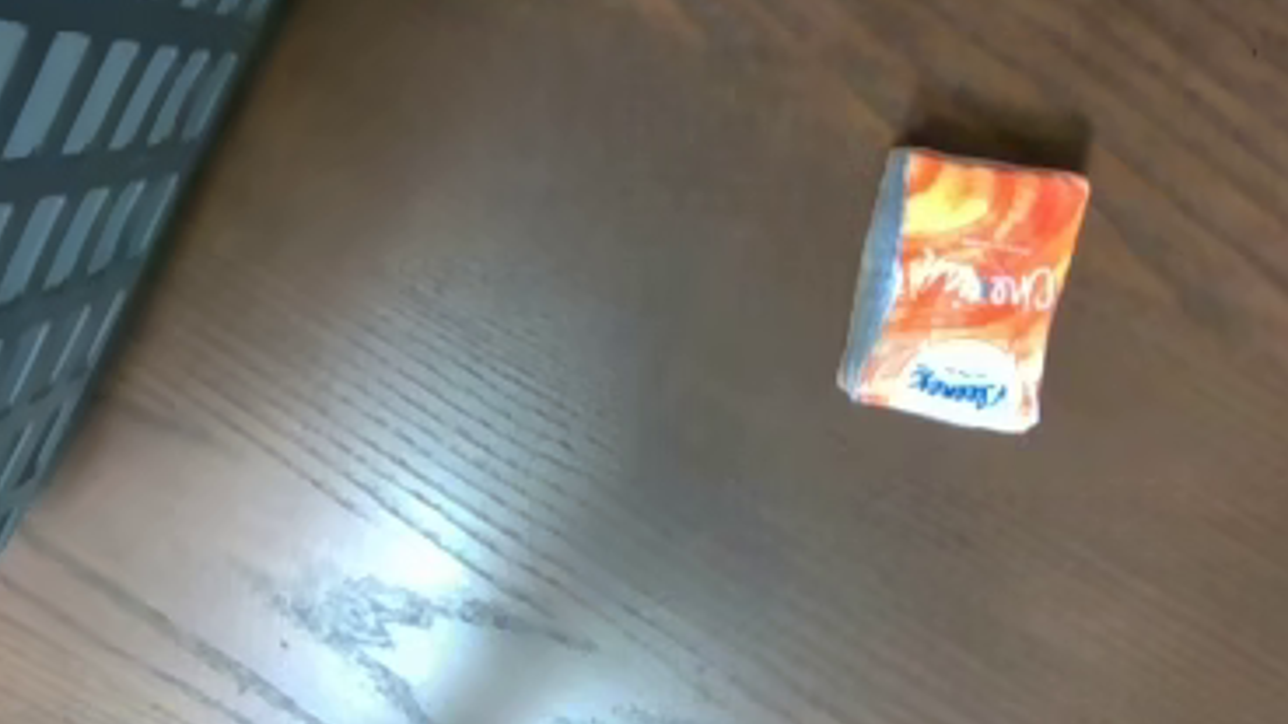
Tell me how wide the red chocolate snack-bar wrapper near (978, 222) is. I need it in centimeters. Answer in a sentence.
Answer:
To grasp the red chocolate snack-bar wrapper near (978, 222), the gripper must open about 5.6 centimeters.
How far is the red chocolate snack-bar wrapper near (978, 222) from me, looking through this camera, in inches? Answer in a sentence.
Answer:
In this image, the depth of the red chocolate snack-bar wrapper near (978, 222) is roughly 12.5 inches.
